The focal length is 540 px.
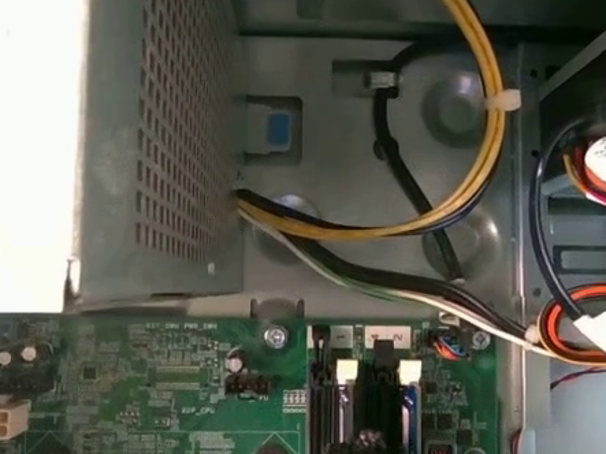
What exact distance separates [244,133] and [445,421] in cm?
12.7

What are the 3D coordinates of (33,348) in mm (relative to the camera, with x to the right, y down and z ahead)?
(-90, 41, 181)

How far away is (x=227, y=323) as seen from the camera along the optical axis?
0.19m

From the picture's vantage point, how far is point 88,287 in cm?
5.5

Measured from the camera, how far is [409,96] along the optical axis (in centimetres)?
21.3

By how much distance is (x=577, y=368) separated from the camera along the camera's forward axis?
203mm

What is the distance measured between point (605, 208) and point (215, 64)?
155 millimetres

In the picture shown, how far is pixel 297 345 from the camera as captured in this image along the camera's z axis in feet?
0.62

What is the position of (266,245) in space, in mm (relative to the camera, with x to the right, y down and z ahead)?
(-14, 7, 205)

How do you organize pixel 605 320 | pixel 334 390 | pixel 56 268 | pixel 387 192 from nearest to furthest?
pixel 56 268
pixel 605 320
pixel 334 390
pixel 387 192

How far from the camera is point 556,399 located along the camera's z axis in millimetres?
202

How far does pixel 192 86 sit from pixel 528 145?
0.470ft

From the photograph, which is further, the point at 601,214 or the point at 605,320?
the point at 601,214

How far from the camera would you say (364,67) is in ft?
0.70

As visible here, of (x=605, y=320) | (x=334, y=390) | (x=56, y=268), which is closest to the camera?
(x=56, y=268)

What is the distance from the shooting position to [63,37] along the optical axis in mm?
54

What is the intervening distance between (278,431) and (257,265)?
0.06m

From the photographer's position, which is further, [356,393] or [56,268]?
[356,393]

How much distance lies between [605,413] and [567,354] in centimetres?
5.6

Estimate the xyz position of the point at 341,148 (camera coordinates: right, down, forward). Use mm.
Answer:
(15, -30, 210)

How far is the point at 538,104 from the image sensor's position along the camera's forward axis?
0.20 meters

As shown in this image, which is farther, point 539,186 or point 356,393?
point 356,393

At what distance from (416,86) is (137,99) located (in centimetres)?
16.1
